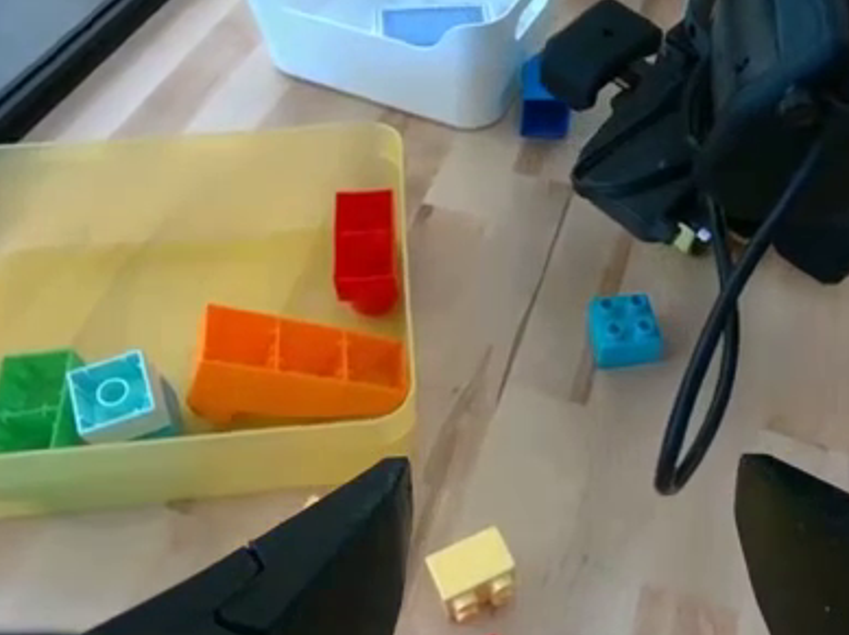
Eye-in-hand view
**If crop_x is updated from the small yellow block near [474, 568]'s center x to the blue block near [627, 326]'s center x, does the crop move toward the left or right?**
right

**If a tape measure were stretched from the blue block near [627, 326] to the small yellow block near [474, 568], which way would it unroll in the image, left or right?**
left

